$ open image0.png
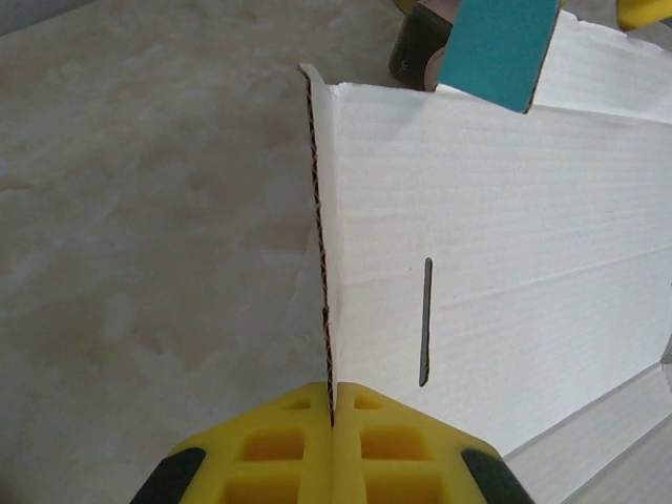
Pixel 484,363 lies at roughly fourteen centimetres from the camera.
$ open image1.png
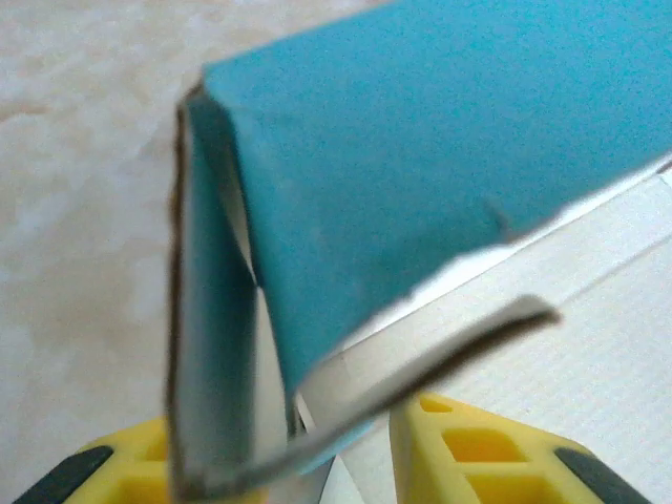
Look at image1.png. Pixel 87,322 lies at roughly fifteen centimetres from the camera.
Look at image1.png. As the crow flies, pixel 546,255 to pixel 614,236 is four centimetres.
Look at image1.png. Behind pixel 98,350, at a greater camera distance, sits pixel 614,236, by three centimetres.
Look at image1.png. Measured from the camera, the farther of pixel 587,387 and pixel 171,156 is pixel 171,156.
